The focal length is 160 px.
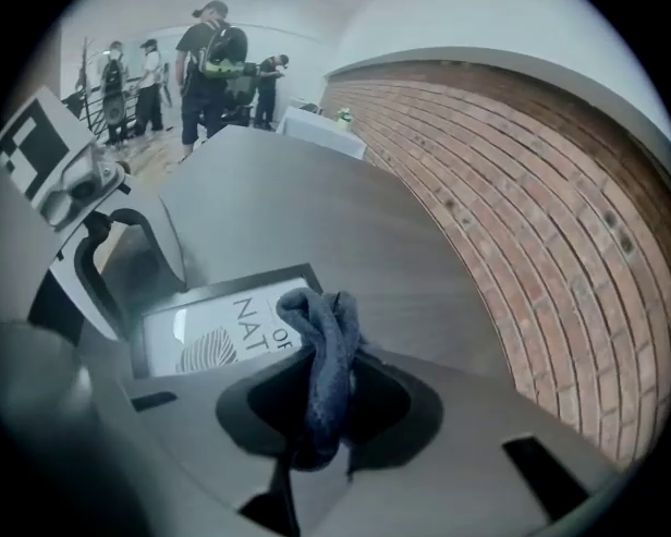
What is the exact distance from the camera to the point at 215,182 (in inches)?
9.27

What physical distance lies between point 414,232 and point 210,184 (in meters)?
0.488

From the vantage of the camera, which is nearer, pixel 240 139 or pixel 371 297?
pixel 371 297

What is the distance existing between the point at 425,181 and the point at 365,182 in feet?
1.137

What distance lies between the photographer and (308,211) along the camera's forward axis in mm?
287

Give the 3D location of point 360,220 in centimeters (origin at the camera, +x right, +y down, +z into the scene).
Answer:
(5.3, -10.2, 34.2)

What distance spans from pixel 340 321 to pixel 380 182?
2.024 ft

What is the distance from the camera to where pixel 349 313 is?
103mm

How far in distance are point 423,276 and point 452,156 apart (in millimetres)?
573

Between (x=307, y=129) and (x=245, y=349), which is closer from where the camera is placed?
(x=245, y=349)

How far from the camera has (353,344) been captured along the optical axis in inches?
3.68

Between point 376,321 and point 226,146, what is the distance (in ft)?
1.739

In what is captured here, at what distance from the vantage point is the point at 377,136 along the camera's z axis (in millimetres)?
936

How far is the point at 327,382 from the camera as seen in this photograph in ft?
0.231

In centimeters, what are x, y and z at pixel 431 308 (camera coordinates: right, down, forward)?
(18.0, 7.5, 28.1)

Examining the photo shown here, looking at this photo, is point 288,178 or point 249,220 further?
point 288,178

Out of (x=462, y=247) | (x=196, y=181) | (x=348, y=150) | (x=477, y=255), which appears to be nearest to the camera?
(x=196, y=181)

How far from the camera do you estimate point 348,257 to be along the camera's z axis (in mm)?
261

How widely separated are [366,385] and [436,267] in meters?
0.385

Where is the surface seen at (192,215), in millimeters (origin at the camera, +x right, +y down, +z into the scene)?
(-204, -76, 183)

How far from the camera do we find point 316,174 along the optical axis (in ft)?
1.284

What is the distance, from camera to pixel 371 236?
32.5cm

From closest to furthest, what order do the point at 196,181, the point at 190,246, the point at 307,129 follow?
the point at 190,246
the point at 196,181
the point at 307,129
